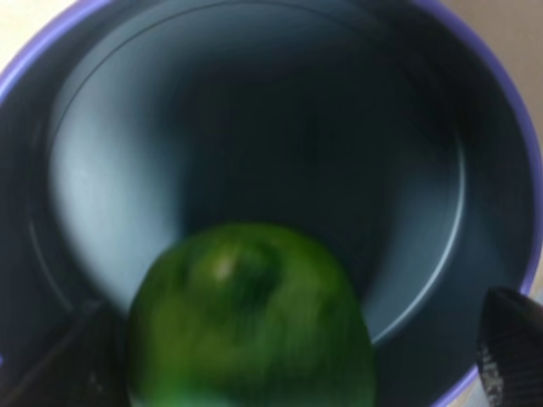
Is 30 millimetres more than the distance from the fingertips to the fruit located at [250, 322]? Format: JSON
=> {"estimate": true}
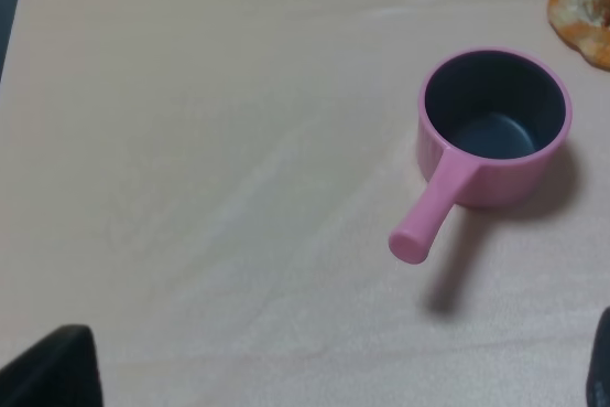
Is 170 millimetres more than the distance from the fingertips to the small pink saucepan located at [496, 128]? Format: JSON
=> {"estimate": false}
